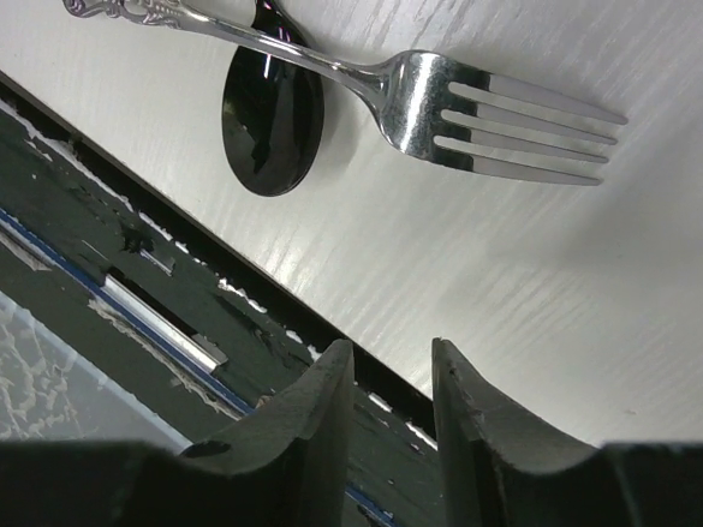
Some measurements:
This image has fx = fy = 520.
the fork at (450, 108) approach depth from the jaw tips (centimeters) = 4.6
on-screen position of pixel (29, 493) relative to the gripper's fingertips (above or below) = below
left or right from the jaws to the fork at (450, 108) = right
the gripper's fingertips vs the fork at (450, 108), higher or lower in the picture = lower
